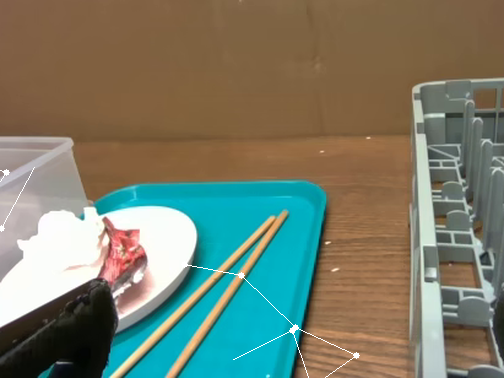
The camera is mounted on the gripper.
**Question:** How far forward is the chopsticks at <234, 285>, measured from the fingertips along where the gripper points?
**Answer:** 20.1 centimetres

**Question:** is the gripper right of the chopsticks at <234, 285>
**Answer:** yep

